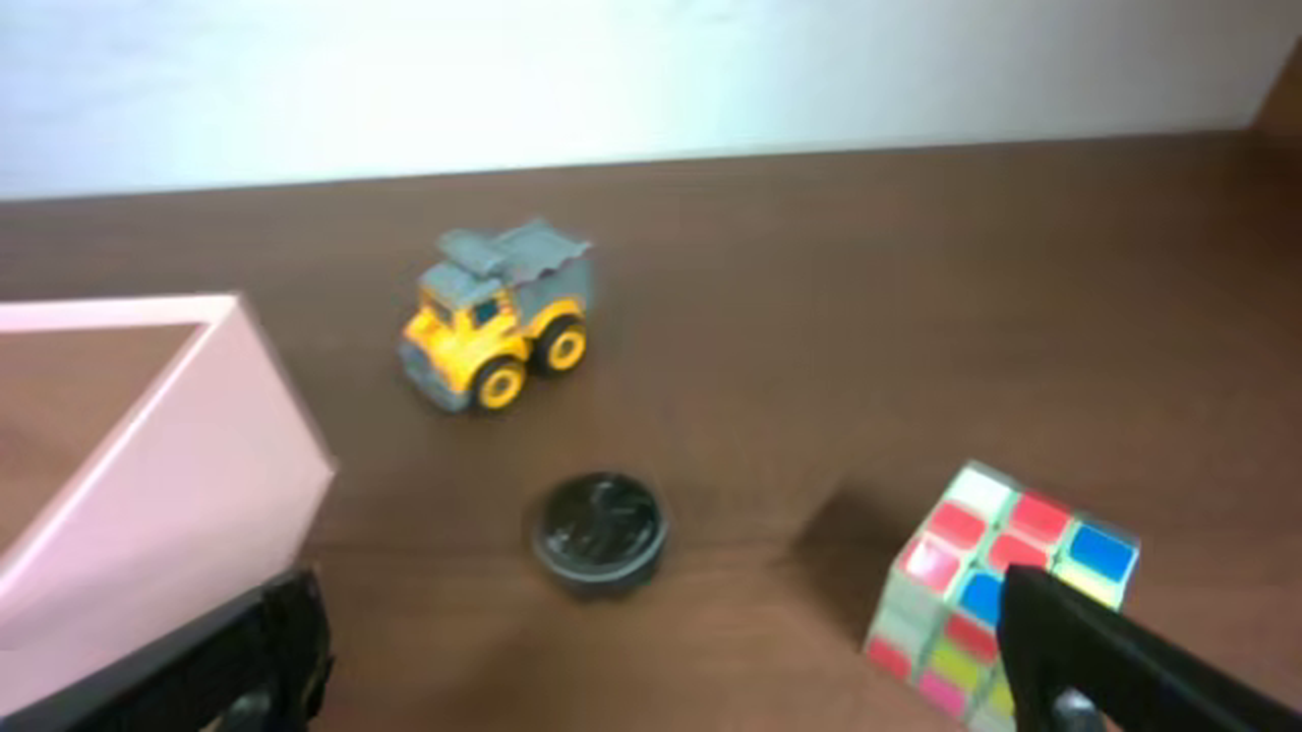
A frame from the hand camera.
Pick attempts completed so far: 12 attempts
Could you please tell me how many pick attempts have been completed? 12 pick attempts have been completed.
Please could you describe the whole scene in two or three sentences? A brown wood-like surface holds a yellow and grey toy truck, a shiny round black item and a multicoloured puzzle cube. A pale pink open box or tray is partly visible on the left, and a pale wall is behind. Two dark gripper fingers reach in from the lower corners.
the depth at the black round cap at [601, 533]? 25.8 cm.
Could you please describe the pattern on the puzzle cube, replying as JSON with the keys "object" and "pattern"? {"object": "puzzle cube", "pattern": "grid of mixed coloured squares"}
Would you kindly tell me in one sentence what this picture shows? A toy truck, a round black object and a colourful puzzle cube sit on a brown surface, with part of a pink box at the left.
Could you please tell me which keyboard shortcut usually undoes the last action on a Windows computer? Ctrl + Z
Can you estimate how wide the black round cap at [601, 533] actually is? 5.1 cm.
